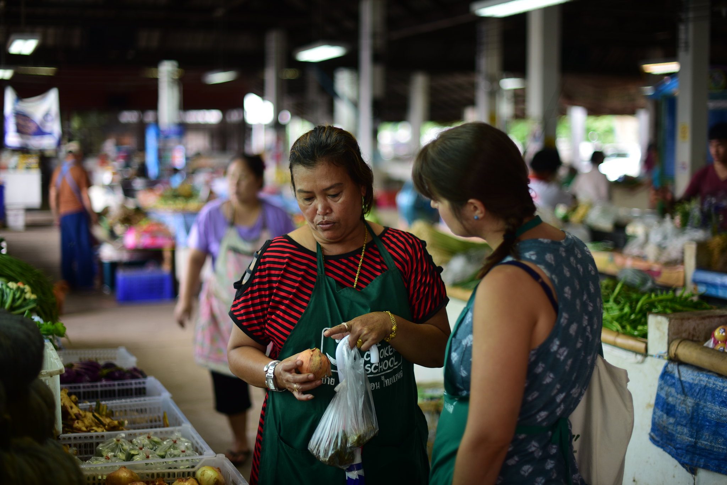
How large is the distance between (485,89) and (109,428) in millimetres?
11068

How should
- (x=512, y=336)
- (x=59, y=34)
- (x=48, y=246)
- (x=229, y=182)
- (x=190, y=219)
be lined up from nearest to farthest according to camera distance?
(x=512, y=336), (x=229, y=182), (x=190, y=219), (x=48, y=246), (x=59, y=34)

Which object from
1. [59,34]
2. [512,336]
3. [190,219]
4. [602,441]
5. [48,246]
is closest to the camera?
[512,336]

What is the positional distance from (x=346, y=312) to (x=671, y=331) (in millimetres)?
1776

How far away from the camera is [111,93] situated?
807 inches

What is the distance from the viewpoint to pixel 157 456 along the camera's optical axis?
2.25 m

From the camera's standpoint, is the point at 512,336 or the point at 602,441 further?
the point at 602,441

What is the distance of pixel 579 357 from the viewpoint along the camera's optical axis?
1.40 metres

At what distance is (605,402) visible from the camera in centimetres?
154

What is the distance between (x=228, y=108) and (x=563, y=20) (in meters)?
12.9

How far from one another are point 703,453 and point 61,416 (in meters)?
2.46

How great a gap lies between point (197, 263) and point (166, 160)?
44.4 feet

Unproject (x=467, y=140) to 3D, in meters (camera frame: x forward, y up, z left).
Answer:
(1.34, 0.21, -0.22)

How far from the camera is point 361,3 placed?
1148cm

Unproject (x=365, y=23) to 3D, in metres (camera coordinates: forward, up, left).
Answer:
(11.40, 3.92, -0.03)

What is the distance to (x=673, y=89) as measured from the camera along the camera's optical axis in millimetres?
10609

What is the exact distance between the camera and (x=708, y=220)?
464 cm

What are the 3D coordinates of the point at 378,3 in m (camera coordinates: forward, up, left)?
(11.45, 4.29, -0.27)

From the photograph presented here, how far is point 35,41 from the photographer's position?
898 cm

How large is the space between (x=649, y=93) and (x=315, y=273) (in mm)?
11623

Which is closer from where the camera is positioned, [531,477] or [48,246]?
[531,477]

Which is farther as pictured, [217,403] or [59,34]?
[59,34]

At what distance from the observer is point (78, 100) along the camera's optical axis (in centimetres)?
2008
